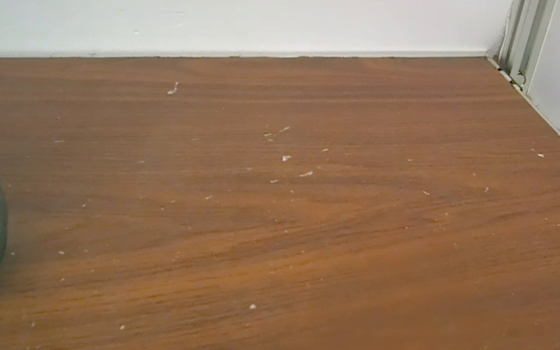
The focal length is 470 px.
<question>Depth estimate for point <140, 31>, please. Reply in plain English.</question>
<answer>Relative to the camera, point <140, 31> sits at a depth of 46.6 centimeters.</answer>
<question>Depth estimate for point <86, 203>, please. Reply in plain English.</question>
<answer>Relative to the camera, point <86, 203> sits at a depth of 29.9 centimeters.</answer>
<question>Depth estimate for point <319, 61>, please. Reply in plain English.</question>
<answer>Relative to the camera, point <319, 61> sits at a depth of 47.7 centimeters.</answer>
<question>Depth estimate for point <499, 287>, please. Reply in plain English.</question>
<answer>Relative to the camera, point <499, 287> sits at a depth of 23.6 centimeters.</answer>
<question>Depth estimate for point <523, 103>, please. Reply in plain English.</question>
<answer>Relative to the camera, point <523, 103> sits at a depth of 41.6 centimeters.</answer>
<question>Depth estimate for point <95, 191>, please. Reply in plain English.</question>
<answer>Relative to the camera, point <95, 191> sits at a depth of 30.7 centimeters.</answer>
